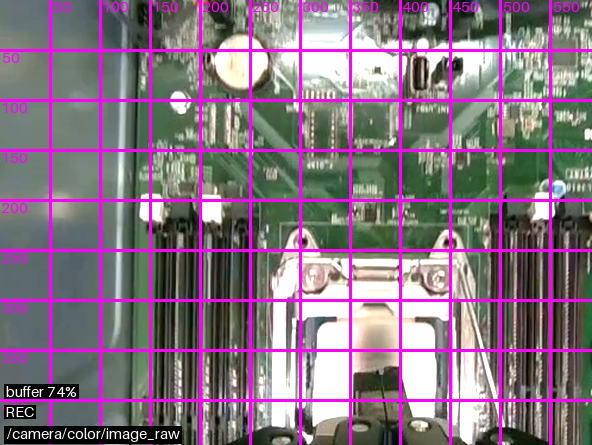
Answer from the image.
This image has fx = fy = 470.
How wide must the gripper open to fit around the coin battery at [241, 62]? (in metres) 0.020
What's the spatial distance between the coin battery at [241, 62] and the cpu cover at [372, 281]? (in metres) 0.093
